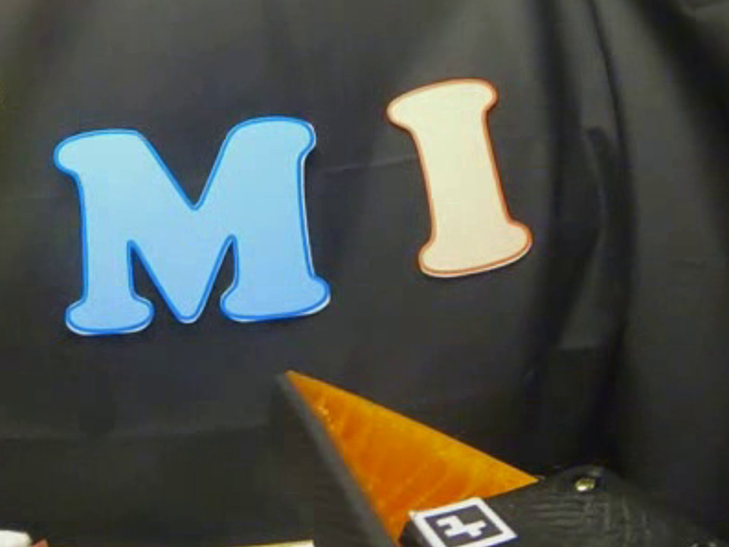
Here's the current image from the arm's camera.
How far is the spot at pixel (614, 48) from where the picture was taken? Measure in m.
From the lens, the spot at pixel (614, 48) is about 0.873 meters away.
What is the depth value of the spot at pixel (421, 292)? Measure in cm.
The spot at pixel (421, 292) sits 86.8 centimeters from the camera.
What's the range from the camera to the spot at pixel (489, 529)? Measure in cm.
Relative to the camera, the spot at pixel (489, 529) sits at a depth of 9.1 centimeters.
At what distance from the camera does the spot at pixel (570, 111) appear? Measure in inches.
The spot at pixel (570, 111) appears at a camera distance of 36.4 inches.
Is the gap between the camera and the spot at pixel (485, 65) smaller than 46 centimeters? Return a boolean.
False
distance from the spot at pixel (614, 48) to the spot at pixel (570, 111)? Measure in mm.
The 3D distance between the spot at pixel (614, 48) and the spot at pixel (570, 111) comes to 141 millimeters.
